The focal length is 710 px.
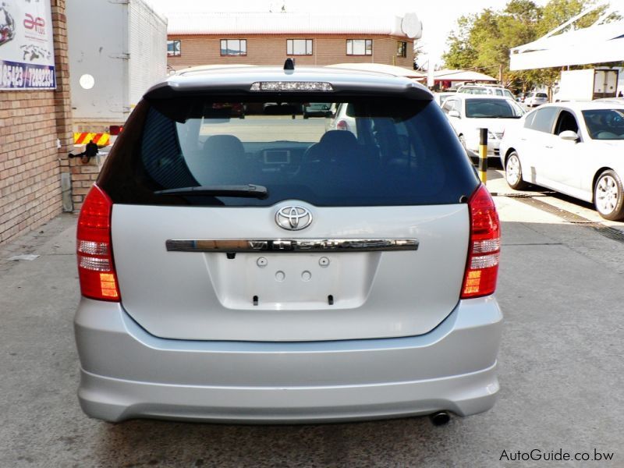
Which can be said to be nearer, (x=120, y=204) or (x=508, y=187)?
(x=120, y=204)

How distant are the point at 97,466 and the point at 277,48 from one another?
188ft

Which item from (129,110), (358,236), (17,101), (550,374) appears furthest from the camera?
(129,110)

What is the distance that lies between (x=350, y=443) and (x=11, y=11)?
624 centimetres

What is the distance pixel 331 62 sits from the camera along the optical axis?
5781 centimetres

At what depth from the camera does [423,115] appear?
9.57 feet

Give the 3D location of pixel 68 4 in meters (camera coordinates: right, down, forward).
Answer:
(-3.62, -3.41, 10.60)

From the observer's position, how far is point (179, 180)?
2.73 metres

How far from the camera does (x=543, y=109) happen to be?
1173cm

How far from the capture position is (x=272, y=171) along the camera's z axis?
2.77 m

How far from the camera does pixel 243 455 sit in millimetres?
3312

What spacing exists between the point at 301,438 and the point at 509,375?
1464 mm

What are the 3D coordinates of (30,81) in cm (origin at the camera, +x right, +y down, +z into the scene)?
(-319, -173, 809)

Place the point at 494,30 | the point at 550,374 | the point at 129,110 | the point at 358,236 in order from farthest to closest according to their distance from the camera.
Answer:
the point at 494,30 → the point at 129,110 → the point at 550,374 → the point at 358,236

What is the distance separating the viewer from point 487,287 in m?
2.86

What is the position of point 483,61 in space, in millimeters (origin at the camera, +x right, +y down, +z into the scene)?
(17533, -17693, 73125)

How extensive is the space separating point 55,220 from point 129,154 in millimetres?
6576

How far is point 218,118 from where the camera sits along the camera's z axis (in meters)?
3.04

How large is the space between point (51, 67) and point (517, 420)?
292 inches

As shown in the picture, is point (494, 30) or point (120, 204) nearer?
point (120, 204)

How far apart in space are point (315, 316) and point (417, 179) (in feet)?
2.17

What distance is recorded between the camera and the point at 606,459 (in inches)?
130

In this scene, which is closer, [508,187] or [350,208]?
[350,208]
